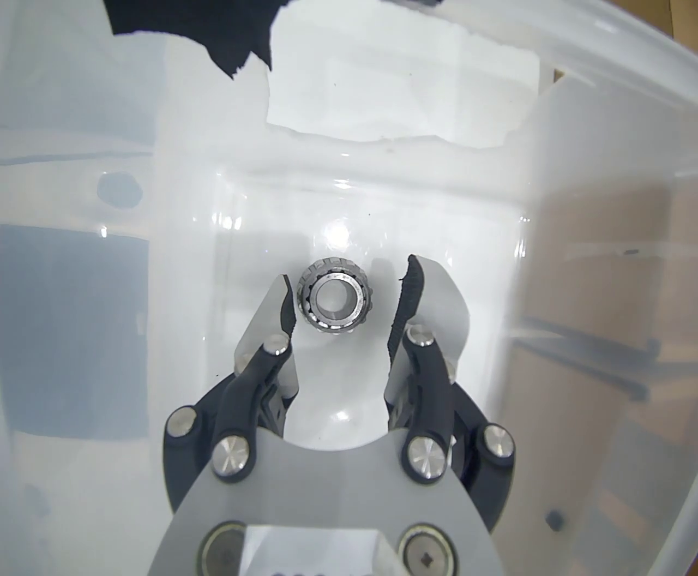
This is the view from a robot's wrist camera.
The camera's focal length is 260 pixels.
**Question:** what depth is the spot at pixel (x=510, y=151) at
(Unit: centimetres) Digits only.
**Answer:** 13.9

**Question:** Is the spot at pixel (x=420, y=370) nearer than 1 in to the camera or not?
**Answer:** no

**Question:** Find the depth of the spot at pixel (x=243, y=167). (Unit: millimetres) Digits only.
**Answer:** 128

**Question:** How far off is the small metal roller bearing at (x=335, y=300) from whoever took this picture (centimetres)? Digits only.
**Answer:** 13.1

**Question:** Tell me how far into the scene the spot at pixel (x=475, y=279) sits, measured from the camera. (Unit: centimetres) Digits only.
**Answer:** 14.5

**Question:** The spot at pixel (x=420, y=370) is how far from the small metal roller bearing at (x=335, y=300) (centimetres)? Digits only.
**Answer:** 6.3

